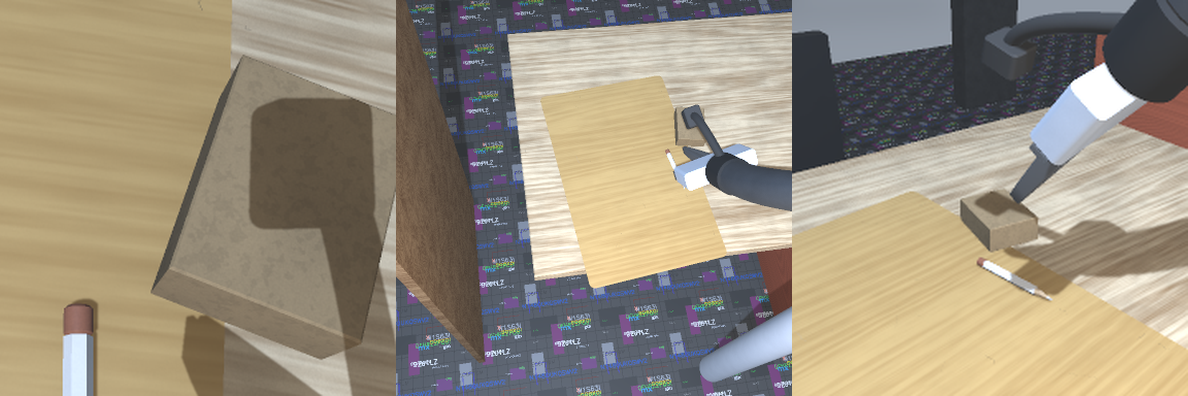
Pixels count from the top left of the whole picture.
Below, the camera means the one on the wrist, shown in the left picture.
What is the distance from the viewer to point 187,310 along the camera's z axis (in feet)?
0.752

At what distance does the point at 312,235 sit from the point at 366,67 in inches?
3.78

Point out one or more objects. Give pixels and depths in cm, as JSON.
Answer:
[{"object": "box", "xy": [287, 211], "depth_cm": 21.8}]

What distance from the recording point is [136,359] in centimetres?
21.9

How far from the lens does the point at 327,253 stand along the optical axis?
0.708 feet

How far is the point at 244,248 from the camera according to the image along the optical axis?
0.688 feet

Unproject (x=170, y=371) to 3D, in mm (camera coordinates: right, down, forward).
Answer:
(-9, 54, 220)

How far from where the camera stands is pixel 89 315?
0.698 feet

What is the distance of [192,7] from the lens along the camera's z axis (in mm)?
275

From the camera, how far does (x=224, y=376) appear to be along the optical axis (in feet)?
0.736

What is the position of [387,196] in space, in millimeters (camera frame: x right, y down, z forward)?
(58, 0, 229)

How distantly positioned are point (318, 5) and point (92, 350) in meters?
0.165

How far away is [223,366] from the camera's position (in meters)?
0.225
